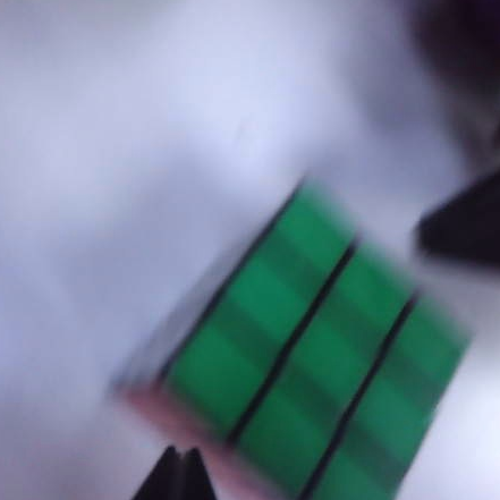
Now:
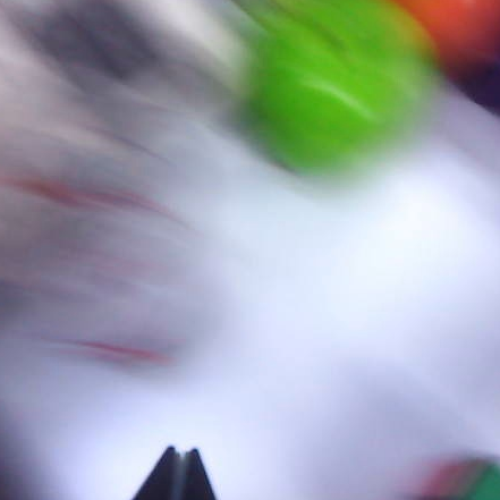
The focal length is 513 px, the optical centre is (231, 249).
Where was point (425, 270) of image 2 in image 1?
[233, 90]
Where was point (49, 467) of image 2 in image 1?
out of view
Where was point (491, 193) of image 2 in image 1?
[317, 25]
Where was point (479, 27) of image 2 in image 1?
out of view
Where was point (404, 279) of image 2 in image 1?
[207, 94]
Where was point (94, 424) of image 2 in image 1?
out of view
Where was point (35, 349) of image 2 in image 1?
out of view
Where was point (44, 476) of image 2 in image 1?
out of view
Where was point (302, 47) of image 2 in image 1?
out of view
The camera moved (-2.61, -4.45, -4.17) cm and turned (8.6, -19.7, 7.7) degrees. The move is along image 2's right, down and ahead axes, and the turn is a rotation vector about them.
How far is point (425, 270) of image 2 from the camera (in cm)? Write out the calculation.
Match in image 1: (233, 90)
Lens distortion: small
With the camera's turn undone = (233, 90) rotated by (-8.6, 19.7, -7.7) degrees = (396, 154)
Shift in y = 154 - 270 = -116 px
Pixels from centre = 154 - 249 = -95 px
Depth = (focal length * move down - pixels from centre * move ahead) / shift = (513 * (-4.45) - (-95) * (-4.17)) / (-116) = (-2282.85 - 396.15) / (-116) = -2679 / (-116) = 23.1 cm
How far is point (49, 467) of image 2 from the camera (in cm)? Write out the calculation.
Match in image 1: out of view, so can't triangulate
Depth ≈ 19.7 cm
